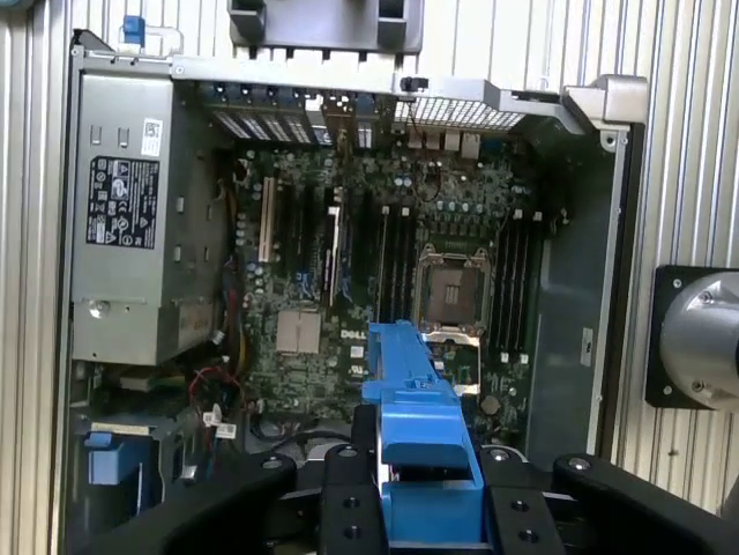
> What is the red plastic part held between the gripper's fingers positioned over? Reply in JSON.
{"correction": "the part held by the gripper is blue, not red", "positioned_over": "an open computer case"}
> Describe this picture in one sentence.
A black gripper holds a blue plastic part over an open desktop computer case, with its circuit board and silver power supply exposed, on a ridged metal surface.
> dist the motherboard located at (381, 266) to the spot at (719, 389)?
About 14.7 inches.
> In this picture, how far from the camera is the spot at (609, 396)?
About 13.7 inches.
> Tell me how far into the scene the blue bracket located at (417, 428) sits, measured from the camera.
About 4.3 inches.
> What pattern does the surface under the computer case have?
Parallel ridges and grooves
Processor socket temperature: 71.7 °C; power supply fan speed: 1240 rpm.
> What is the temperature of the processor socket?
71.7 °C
